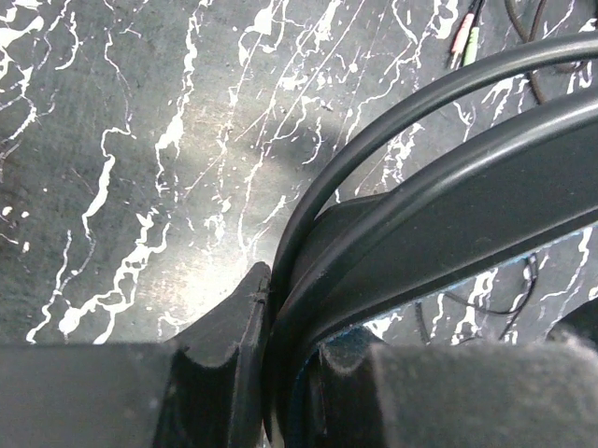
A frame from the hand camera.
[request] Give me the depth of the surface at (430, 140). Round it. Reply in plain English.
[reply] Around 36cm.
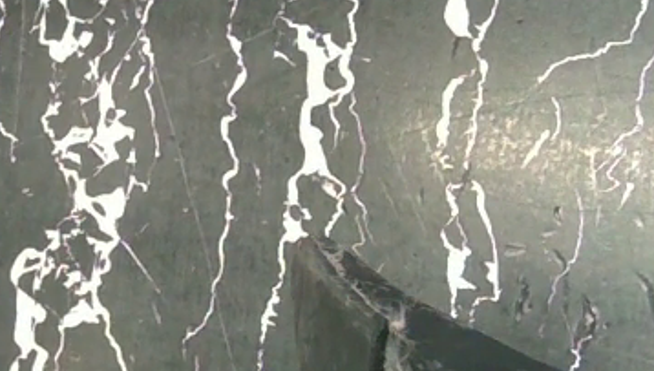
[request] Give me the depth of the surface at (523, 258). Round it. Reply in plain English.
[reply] Around 31cm.
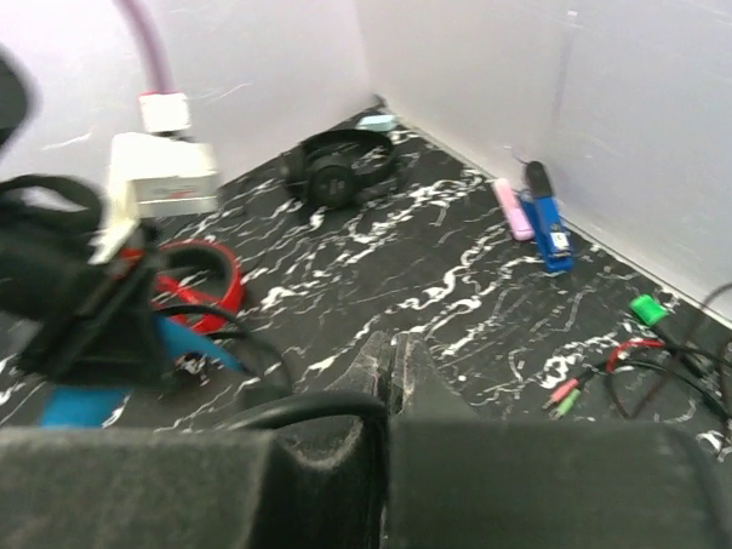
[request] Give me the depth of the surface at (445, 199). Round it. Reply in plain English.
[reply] Around 74cm.
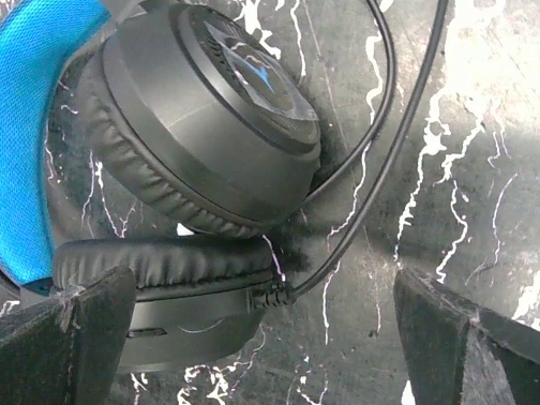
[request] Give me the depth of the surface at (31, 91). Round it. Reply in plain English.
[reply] Around 27cm.
